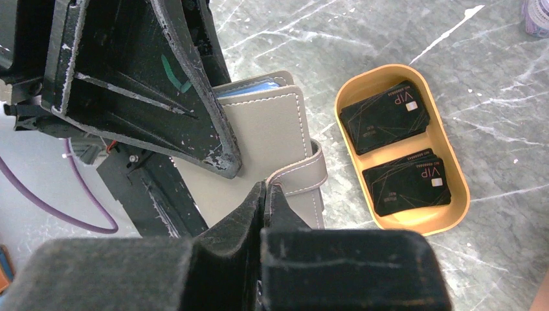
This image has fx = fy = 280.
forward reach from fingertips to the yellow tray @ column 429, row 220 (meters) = 0.070
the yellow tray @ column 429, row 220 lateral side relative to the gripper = right
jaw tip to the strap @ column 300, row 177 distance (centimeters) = 1.8
